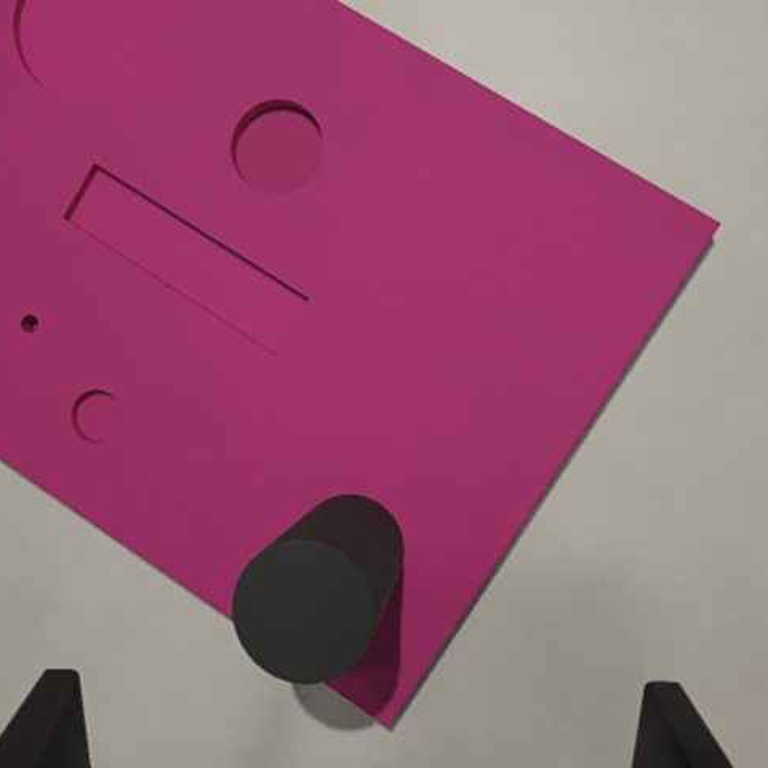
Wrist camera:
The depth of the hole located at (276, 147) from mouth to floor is 5 mm.
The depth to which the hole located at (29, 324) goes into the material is 7 mm.
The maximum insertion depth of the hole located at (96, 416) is 4 mm.
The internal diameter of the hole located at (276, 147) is 25 mm.
